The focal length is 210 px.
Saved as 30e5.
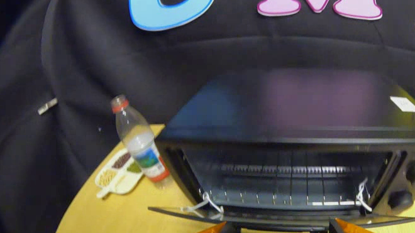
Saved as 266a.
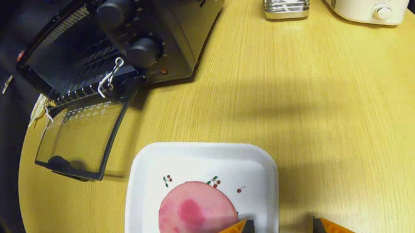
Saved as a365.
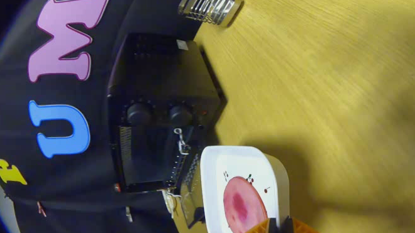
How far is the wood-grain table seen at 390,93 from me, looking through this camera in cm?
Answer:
11.5 centimeters, roughly.
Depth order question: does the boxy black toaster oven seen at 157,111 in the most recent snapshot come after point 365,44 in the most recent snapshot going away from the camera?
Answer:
Yes.
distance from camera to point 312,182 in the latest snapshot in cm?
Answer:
18.4 centimeters, roughly.
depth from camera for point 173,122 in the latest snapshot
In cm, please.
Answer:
Approximately 31.0 centimeters.
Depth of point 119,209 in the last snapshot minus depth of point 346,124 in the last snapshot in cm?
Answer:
81.6 centimeters, approximately.
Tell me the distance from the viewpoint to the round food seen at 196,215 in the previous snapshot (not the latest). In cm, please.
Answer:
The depth is 16.5 centimeters.
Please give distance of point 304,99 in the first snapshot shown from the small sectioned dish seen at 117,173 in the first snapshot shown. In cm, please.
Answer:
About 48.2 centimeters, straight-line.
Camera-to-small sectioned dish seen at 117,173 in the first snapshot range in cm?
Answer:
48.9 centimeters from the camera.
